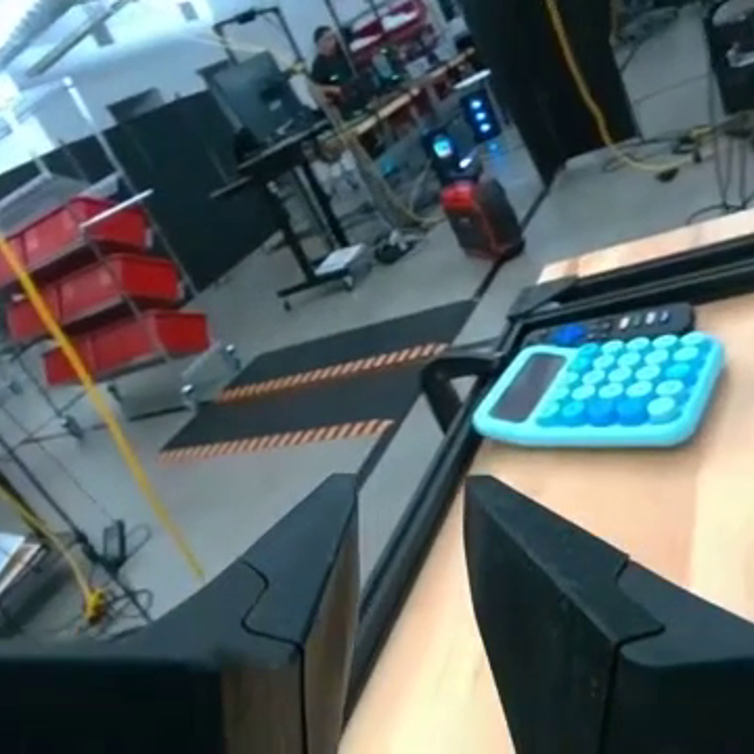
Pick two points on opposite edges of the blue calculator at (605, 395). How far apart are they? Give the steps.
Real size ~ 15.9 cm
Endpoints: (479, 407), (714, 386)
Size in the image = sqrt((714 - 479)**2 + (407 - 386)**2) = 236 px
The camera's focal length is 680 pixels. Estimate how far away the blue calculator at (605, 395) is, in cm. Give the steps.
Distance from the camera = focal length * real size / size in the image = 680 * 15.9 / 236 = 45.8 cm
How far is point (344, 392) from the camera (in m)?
2.96
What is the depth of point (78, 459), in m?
3.89
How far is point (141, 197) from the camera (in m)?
3.71
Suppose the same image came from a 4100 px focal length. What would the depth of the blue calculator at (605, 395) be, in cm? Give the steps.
Distance from the camera = focal length * real size / size in the image = 4100 * 15.9 / 236 = 276.2 cm
